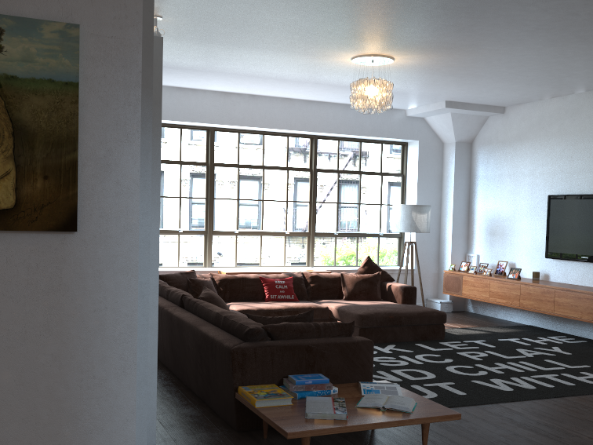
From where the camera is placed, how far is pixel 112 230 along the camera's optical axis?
212 cm

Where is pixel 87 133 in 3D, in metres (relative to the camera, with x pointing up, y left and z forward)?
(0.27, 0.62, 2.08)

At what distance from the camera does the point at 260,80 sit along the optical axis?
8413 millimetres

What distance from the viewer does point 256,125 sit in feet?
31.1

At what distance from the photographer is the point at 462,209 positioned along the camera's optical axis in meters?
10.5

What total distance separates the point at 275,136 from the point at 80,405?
8125 mm

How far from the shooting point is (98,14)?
82.2 inches

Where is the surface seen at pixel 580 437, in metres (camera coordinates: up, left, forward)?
(-1.40, -1.85, 4.49)

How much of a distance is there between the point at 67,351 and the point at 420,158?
895 cm

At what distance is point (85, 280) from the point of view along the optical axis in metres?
2.09

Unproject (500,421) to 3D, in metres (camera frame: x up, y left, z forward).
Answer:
(-1.39, -1.43, 4.80)

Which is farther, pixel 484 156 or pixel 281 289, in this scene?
pixel 484 156

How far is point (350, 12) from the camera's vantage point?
550 centimetres

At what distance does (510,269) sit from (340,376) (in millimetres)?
5238

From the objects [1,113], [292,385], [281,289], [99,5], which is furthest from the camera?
[281,289]

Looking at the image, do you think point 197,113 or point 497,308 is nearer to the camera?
point 197,113

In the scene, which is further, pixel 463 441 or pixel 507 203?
pixel 507 203

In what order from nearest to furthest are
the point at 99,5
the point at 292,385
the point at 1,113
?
1. the point at 1,113
2. the point at 99,5
3. the point at 292,385

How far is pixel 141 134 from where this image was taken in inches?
134

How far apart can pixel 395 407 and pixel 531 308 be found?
204 inches

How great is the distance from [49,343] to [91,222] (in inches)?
14.9

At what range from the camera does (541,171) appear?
9.18 metres

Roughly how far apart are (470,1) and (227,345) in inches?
120
